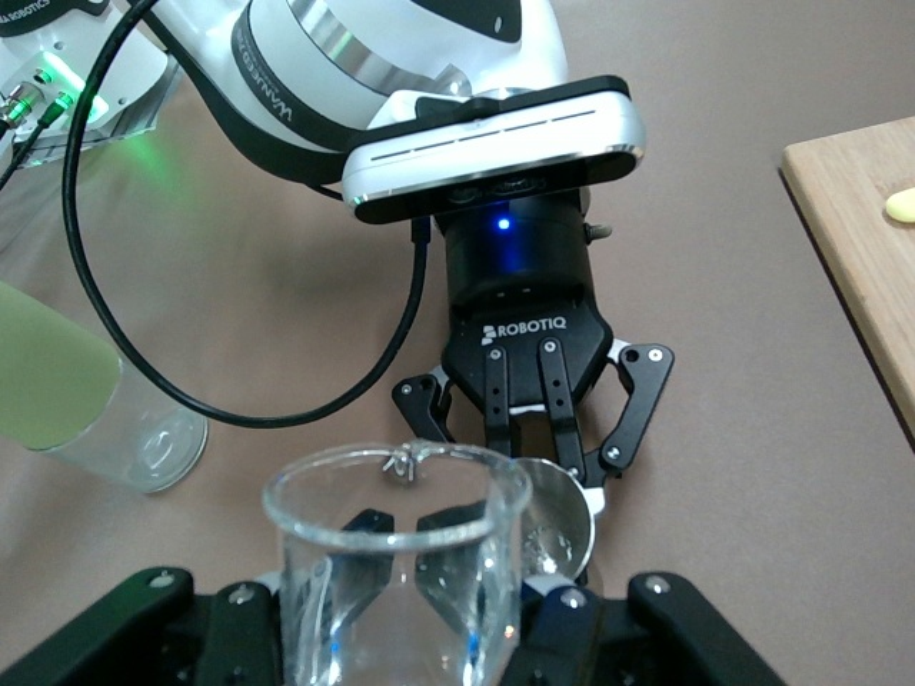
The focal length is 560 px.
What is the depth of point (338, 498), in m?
0.161
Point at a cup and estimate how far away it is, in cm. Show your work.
Position in the image: (415, 628)
Edge pixels: (283, 563), (519, 563)
Apparent size = 519 - 283 = 236 px
Actual size ≈ 4.5 cm
Depth = focal length * actual size / apparent size = 560 * 4.5 / 236 = 10.7 cm
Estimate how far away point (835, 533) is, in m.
0.256
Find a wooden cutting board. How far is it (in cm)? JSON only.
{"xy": [844, 177], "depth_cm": 33.5}
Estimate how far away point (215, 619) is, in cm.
10.0
